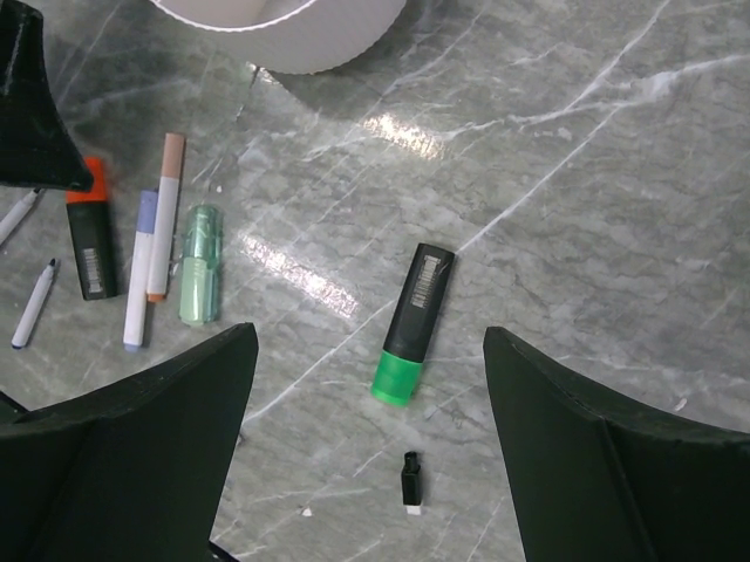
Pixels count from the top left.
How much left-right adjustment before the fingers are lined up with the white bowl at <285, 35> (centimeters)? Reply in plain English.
Measured left/right from the fingertips, the white bowl at <285, 35> sits 4.3 cm to the left.
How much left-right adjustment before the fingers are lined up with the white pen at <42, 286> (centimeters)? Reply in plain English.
Measured left/right from the fingertips, the white pen at <42, 286> sits 27.1 cm to the left.
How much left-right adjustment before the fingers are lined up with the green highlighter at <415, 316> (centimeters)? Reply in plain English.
Measured left/right from the fingertips, the green highlighter at <415, 316> sits 2.4 cm to the right.
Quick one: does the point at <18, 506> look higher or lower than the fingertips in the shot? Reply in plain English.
In the shot, the point at <18, 506> appears lower than the fingertips.
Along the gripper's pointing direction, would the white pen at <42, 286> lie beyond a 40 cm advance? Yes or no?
no
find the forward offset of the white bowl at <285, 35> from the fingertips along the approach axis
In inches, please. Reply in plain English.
The approach-axis offset between the TCP and the white bowl at <285, 35> is 5.8 in.
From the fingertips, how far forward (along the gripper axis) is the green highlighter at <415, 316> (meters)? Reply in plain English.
Along where the gripper points, the separation between its tips and the green highlighter at <415, 316> is 0.085 m.
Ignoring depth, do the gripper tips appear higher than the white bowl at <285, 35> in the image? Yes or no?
No.
